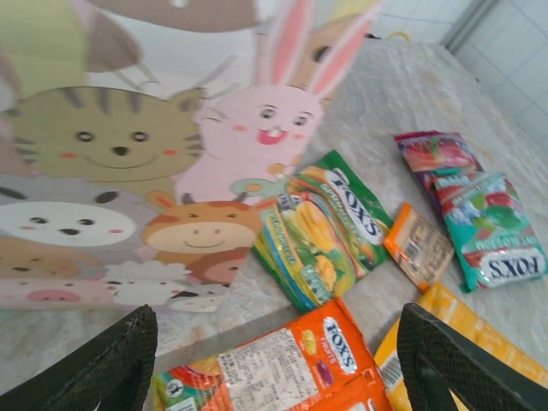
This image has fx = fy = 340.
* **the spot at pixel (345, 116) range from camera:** 48 centimeters.
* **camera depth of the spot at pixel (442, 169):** 42 centimeters.
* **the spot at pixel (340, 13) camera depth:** 8 centimeters.
